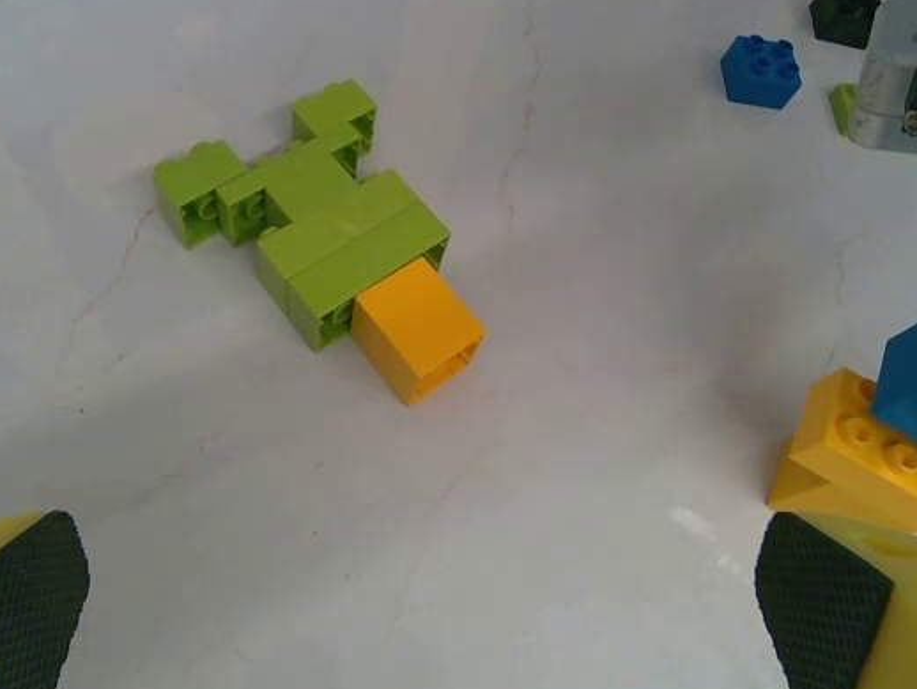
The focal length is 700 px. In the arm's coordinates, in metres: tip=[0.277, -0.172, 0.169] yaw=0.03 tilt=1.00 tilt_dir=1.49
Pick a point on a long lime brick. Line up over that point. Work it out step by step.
Long lime brick: pixel (321, 294)
Going straight down, the gripper lands at: (347, 639)
Gap right in the image: about -0.016 m
Gap up in the image: about 0.109 m
Image right, in the arm's axes = (cos(yaw), sin(yaw)) = (cos(0.03), sin(0.03)) = (1.000, 0.030)
Image up, in the arm's axes = (-sin(yaw), cos(yaw)) = (-0.030, 1.000)
Move = gap right * image right + gap up * image up = -0.016 * (1.000, 0.030) + 0.109 * (-0.030, 1.000) = (-0.019, 0.109) m
Goal = tip + move = (0.277, -0.172) + (-0.019, 0.109) = (0.258, -0.063) m
Length of the move = sqrt((-0.019)^2 + 0.109^2) = 0.111 m
Lined up already (within 0.02 m)? 0.111 >= 0.02, so no
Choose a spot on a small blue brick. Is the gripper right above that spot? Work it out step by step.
Small blue brick: pixel (760, 69)
Going straight down, the gripper lands at: (347, 639)
Gap right in the image: about 0.203 m
Gap up in the image: about 0.263 m
Image right, in the arm's axes = (cos(yaw), sin(yaw)) = (cos(0.03), sin(0.03)) = (1.000, 0.030)
Image up, in the arm's axes = (-sin(yaw), cos(yaw)) = (-0.030, 1.000)
Move = gap right * image right + gap up * image up = 0.203 * (1.000, 0.030) + 0.263 * (-0.030, 1.000) = (0.195, 0.269) m
Goal = tip + move = (0.277, -0.172) + (0.195, 0.269) = (0.472, 0.097) m
Length of the move = sqrt(0.195^2 + 0.269^2) = 0.332 m
Lined up (within 0.02 m)? 0.332 >= 0.02, so no
